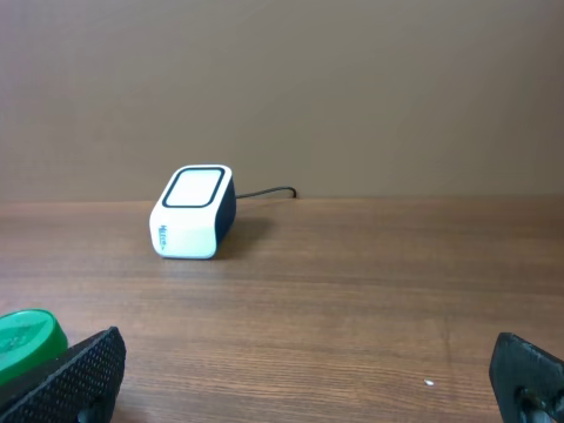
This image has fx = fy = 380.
| camera-to-spot at pixel (431, 202) distance | 580 millimetres |
| depth at the spot at pixel (39, 214) | 699 millimetres |
| dist the spot at pixel (349, 99) to the spot at pixel (314, 158) | 108 millimetres |
| the spot at pixel (349, 99) depth (from camera) | 559 millimetres |
| the spot at pixel (434, 181) observed depth | 591 millimetres |
| the spot at pixel (314, 158) depth | 612 millimetres |
